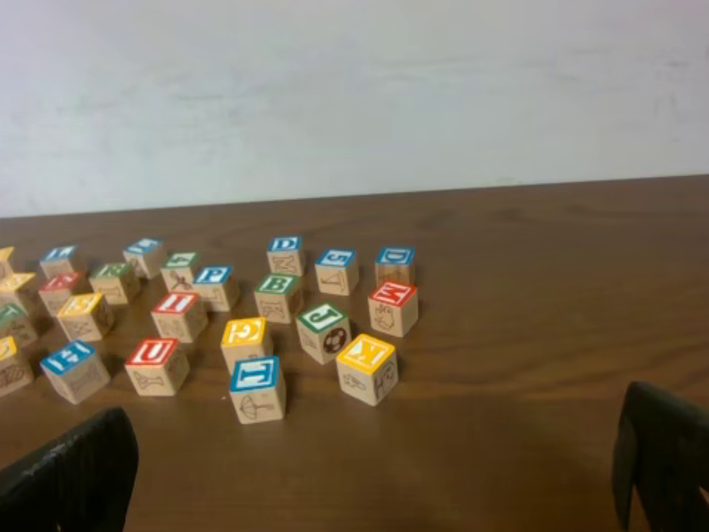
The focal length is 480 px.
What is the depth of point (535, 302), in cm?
39.9
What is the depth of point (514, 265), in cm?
45.1
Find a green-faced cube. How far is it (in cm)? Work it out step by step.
Pixel: (324, 324)
Edges: (305, 349), (340, 310)
Size in pixels = sqrt((340 - 305)**2 + (349 - 310)**2) = 52 px
Real size ~ 3.9 cm
Distance = focal length * real size / size in pixels = 480 * 3.9 / 52 = 36.0 cm
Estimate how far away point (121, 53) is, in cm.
56.2
